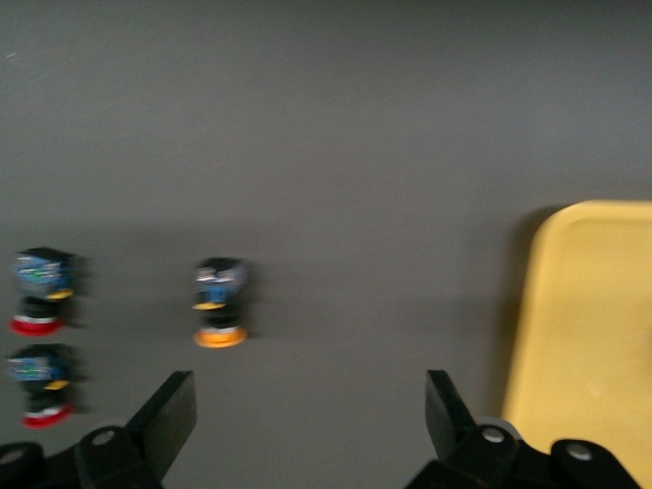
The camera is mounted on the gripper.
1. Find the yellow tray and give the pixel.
(591, 326)
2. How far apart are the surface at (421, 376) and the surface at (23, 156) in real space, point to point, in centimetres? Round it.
43
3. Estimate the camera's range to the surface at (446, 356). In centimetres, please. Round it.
40
